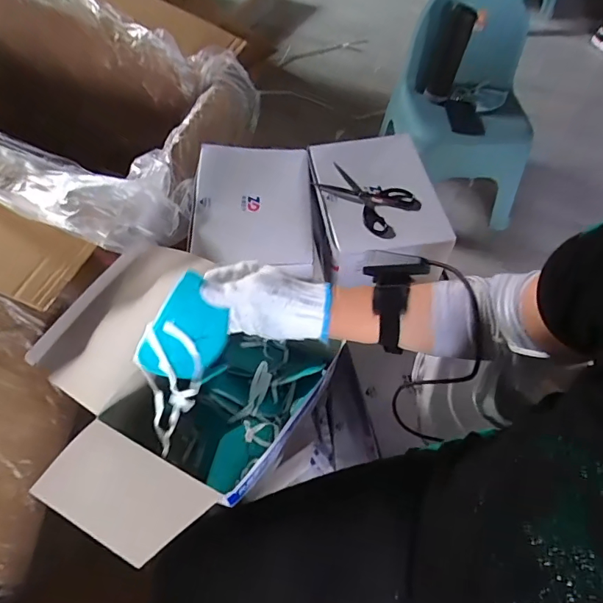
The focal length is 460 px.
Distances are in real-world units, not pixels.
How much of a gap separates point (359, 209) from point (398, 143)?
0.19 meters

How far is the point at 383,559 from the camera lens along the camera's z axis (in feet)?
1.63

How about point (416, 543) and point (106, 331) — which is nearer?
point (416, 543)

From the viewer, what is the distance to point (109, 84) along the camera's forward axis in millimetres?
1051

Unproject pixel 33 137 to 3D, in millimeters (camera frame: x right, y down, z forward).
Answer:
(-737, -452, 1263)

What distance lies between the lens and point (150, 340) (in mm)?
462

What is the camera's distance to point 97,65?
1.01 m

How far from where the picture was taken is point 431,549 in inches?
18.24

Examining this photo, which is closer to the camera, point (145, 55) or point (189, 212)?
point (189, 212)

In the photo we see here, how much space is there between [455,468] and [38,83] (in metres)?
1.25

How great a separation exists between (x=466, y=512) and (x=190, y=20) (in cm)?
119.7

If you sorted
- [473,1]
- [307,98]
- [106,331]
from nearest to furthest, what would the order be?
[106,331] < [473,1] < [307,98]

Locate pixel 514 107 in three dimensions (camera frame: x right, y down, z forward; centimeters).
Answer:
(68.5, -62.4, 147.8)

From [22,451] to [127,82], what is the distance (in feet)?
2.61

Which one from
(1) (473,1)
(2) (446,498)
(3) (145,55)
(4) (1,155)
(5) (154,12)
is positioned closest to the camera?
(2) (446,498)

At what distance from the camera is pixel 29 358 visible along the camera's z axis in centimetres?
67.6

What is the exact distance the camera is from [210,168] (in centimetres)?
80.1

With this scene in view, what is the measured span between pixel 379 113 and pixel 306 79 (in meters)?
0.42

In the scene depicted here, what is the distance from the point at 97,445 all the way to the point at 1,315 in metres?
0.28

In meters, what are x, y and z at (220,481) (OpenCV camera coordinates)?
(-0.110, 0.245, 0.626)

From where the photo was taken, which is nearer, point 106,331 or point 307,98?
point 106,331

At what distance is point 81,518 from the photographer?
48.9cm

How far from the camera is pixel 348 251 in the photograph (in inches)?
28.70
